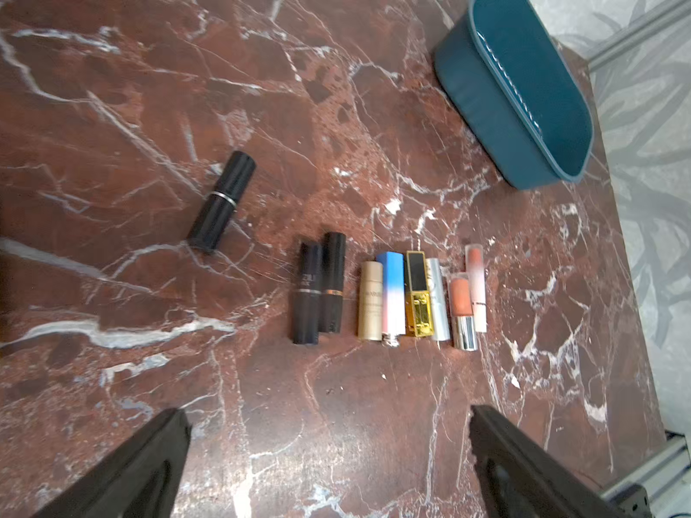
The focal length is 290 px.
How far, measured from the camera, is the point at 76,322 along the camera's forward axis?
16.4 cm

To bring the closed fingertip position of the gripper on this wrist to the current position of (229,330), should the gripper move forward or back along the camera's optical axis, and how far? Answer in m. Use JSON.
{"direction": "forward", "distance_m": 0.113}

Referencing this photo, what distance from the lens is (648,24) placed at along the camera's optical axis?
612 mm

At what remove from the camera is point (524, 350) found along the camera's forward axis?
0.382 meters

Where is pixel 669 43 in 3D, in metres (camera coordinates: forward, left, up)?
(0.610, -0.630, 0.395)

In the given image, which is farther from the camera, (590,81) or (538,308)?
(590,81)

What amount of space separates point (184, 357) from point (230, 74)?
21.4 centimetres

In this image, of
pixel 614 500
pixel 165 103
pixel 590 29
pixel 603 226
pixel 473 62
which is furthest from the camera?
pixel 590 29

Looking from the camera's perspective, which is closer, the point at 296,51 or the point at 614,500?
the point at 296,51

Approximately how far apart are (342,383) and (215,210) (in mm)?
165

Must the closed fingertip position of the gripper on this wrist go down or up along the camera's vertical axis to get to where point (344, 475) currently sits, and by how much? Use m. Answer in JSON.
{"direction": "down", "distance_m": 0.114}

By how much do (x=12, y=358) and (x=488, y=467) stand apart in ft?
0.766

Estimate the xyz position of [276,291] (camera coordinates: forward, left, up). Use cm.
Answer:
(23.1, 5.6, -2.5)

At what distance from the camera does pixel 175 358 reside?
188 mm

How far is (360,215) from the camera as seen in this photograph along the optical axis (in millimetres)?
285

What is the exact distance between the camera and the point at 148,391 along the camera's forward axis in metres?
0.177

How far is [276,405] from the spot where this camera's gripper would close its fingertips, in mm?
140

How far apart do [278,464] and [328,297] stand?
120 millimetres

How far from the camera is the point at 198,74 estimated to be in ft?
0.740

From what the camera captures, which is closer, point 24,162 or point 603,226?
point 24,162

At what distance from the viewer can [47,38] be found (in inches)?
7.00

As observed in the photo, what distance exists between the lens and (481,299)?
0.330 metres

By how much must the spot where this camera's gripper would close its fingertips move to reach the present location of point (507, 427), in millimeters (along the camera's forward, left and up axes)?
(-12, -51, 7)

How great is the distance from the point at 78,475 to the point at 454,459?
0.302m

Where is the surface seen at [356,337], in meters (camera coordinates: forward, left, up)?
(0.261, -0.008, -0.066)

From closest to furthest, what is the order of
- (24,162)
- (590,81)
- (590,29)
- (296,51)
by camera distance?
(24,162) → (296,51) → (590,29) → (590,81)

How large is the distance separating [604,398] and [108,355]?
0.621 meters
